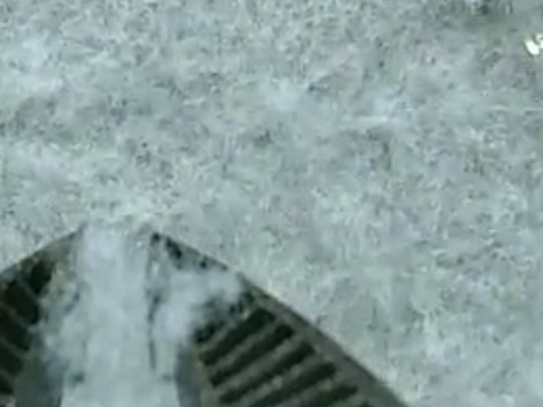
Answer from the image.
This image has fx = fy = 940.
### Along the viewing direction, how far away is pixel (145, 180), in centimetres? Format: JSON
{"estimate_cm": 18}

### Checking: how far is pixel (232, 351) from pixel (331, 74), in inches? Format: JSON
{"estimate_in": 4}

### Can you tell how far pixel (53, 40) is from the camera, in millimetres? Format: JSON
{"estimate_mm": 181}

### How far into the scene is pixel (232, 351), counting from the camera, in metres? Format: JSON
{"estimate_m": 0.11}

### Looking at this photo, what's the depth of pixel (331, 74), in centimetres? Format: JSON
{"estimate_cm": 19}

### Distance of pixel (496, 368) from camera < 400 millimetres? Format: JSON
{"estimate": true}

